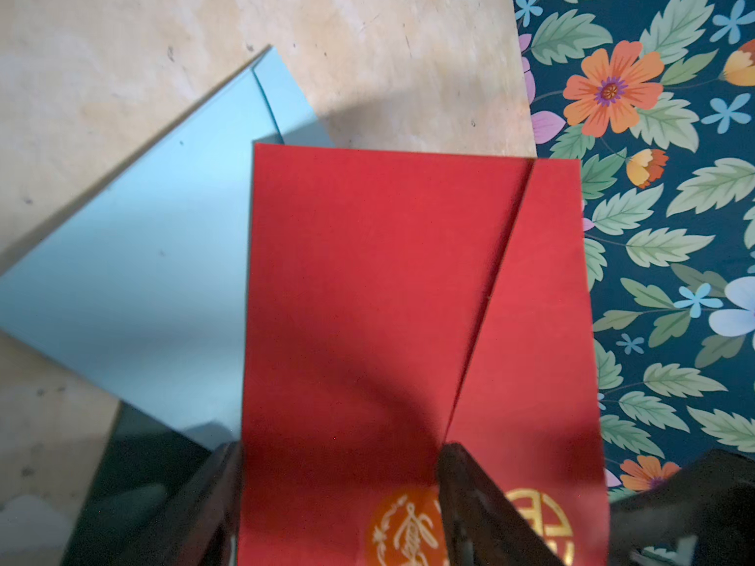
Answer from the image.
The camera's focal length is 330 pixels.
Q: Looking at the image, does the orange seal at pixel (404, 532) sit to the right of the end effector? True or false?
A: true
Q: Give the depth of the orange seal at pixel (404, 532) relative to the camera.
A: around 9.0 centimetres
